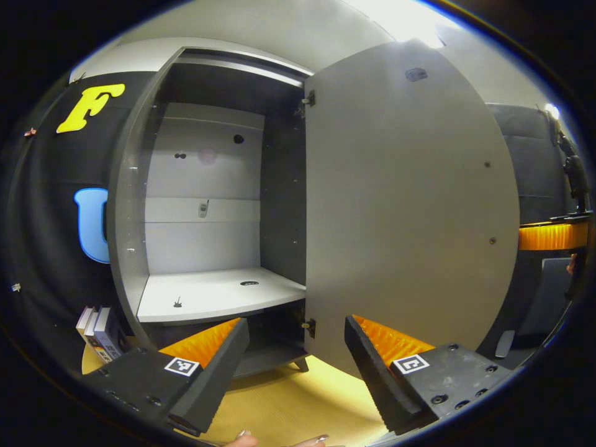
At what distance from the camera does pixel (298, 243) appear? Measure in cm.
44 centimetres.

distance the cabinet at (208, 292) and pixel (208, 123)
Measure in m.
0.59 metres.

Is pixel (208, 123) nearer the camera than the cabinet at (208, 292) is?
No.

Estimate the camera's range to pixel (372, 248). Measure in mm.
284 millimetres.

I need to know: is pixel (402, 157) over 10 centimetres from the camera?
Yes.

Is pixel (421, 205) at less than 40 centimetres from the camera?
Yes.

